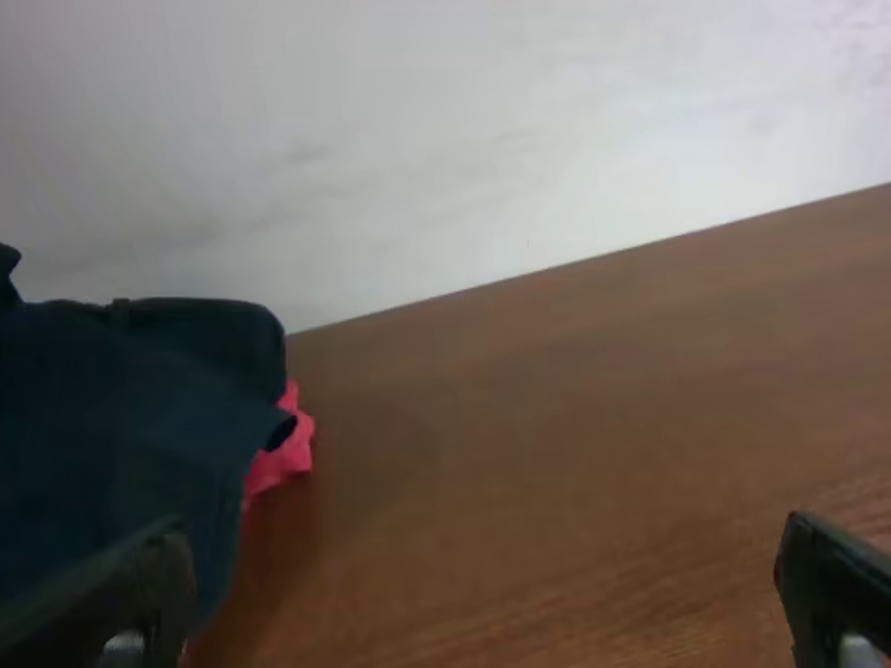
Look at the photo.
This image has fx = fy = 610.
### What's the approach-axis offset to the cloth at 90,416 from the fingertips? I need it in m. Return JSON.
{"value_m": 0.172}

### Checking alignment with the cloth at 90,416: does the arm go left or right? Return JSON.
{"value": "left"}

